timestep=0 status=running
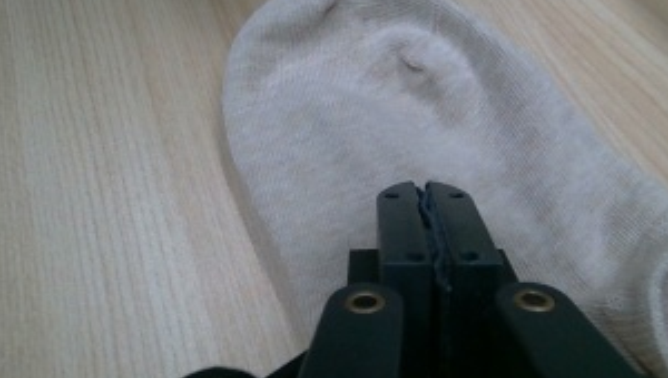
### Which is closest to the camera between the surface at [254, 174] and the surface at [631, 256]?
the surface at [631, 256]

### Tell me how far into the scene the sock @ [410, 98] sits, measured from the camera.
around 0.119 m

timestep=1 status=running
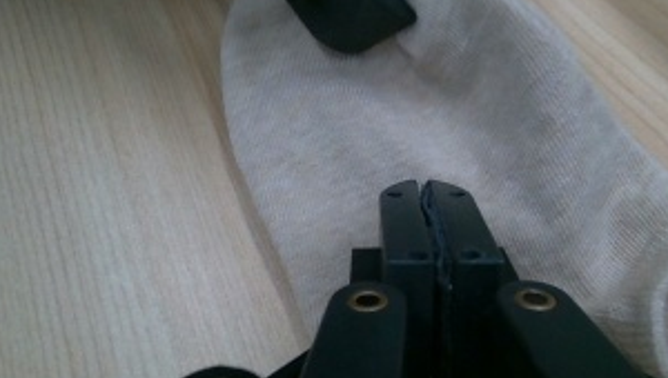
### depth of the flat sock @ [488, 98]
around 0.100 m

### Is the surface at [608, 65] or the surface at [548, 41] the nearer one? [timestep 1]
the surface at [548, 41]

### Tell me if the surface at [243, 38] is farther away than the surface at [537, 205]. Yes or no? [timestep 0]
yes

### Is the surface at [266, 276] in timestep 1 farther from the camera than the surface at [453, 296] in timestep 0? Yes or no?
yes

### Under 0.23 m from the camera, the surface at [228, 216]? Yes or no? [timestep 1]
yes

